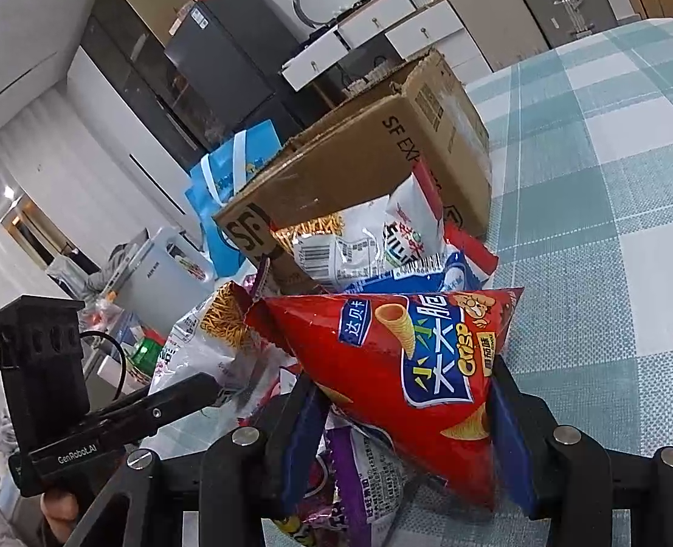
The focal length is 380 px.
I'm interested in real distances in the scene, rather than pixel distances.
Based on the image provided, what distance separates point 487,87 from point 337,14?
2.018 meters

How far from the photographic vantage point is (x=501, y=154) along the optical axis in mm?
304

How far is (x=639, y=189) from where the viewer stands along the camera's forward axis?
0.166 m

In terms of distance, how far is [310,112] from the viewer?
7.413 feet

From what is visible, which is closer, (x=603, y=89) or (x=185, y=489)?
(x=185, y=489)

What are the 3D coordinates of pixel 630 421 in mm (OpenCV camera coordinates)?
(109, 59, 102)

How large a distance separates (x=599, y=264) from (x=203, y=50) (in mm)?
2595

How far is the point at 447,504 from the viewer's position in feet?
0.441

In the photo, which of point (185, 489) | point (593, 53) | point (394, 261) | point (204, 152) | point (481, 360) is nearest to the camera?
point (185, 489)

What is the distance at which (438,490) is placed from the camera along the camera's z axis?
0.142 metres

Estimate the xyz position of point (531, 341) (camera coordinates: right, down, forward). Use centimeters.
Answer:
(9.4, 3.4, 16.2)

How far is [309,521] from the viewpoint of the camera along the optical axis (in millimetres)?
109

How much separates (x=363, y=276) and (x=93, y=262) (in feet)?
13.181

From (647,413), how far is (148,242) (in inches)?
32.78

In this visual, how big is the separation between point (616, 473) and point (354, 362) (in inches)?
2.91

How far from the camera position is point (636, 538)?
0.044 metres

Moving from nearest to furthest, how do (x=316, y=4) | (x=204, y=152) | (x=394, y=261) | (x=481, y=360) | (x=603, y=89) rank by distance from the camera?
(x=481, y=360)
(x=394, y=261)
(x=603, y=89)
(x=316, y=4)
(x=204, y=152)

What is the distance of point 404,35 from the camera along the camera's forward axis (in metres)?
1.592

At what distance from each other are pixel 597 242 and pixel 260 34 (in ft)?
8.204

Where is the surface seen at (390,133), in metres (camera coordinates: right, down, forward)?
(0.029, -0.081, 0.204)

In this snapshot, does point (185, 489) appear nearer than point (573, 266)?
Yes

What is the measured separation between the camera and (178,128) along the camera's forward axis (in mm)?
2817

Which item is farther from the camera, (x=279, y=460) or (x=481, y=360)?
(x=481, y=360)
